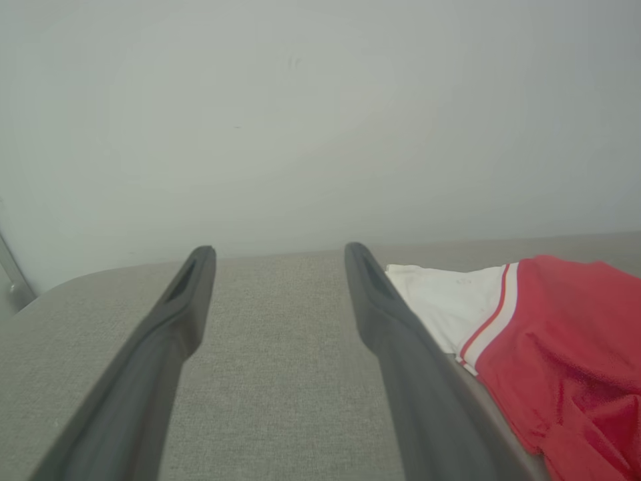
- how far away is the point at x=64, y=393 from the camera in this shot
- 263mm
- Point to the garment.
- x=591, y=348
